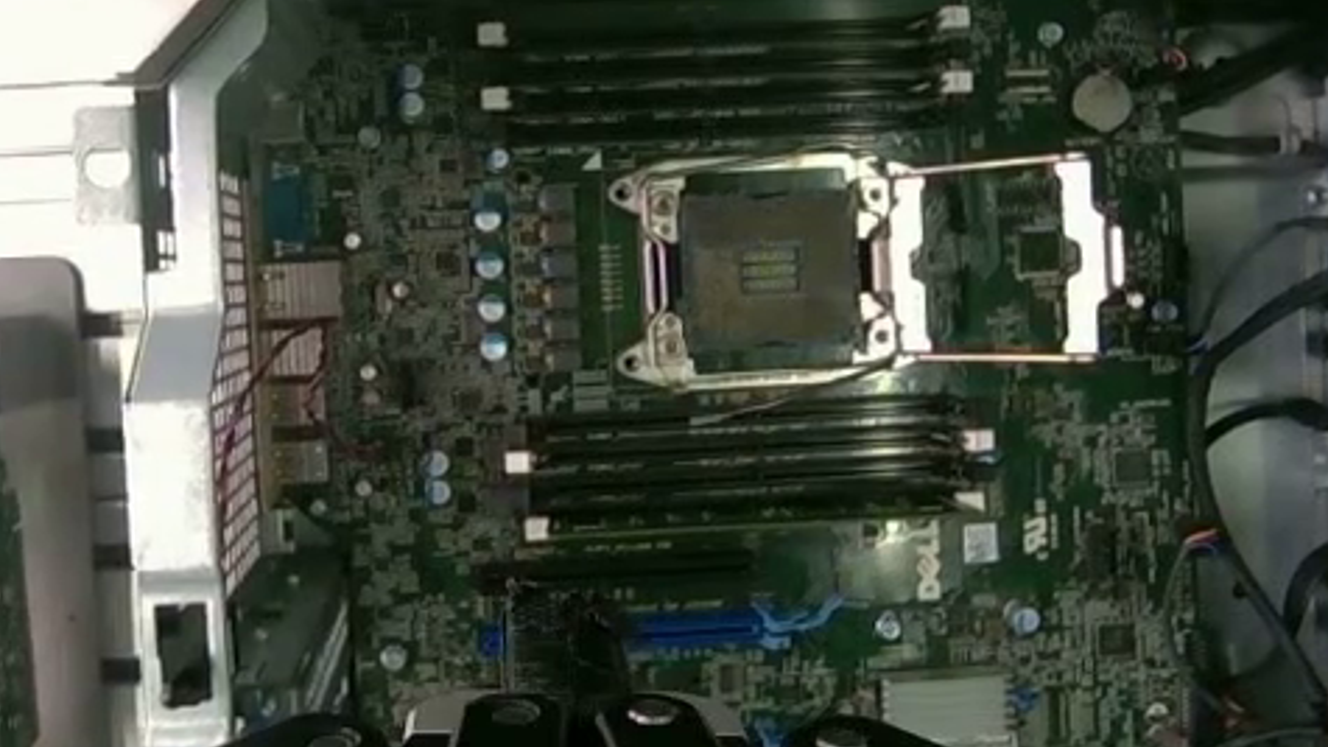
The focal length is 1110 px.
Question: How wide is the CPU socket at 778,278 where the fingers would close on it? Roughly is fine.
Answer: 70 mm

